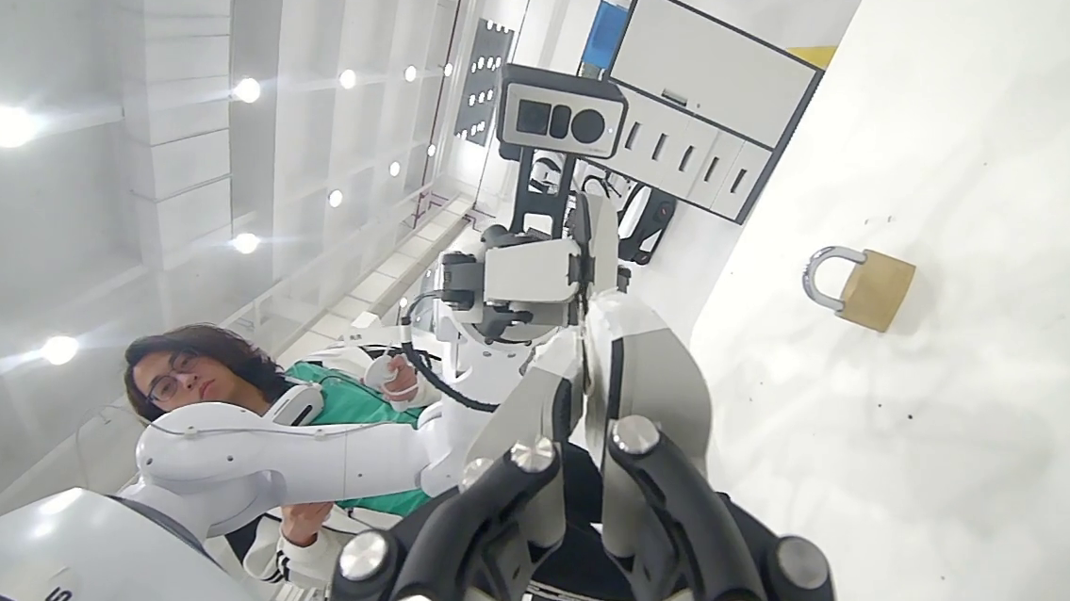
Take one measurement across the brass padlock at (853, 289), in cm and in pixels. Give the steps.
True size ≈ 4.5 cm
Endpoints: (842, 319), (868, 249)
Apparent size = sqrt((868 - 842)^2 + (319 - 249)^2) = 75 px
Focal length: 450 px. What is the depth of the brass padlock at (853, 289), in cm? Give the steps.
Depth = focal length * true size / apparent size = 450 * 4.5 / 75 = 27.0 cm
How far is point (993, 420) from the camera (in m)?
0.196
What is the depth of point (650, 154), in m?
2.106
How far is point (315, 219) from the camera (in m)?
5.021
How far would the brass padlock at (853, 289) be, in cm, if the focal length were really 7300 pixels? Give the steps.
Depth = focal length * true size / apparent size = 7300 * 4.5 / 75 = 438.0 cm
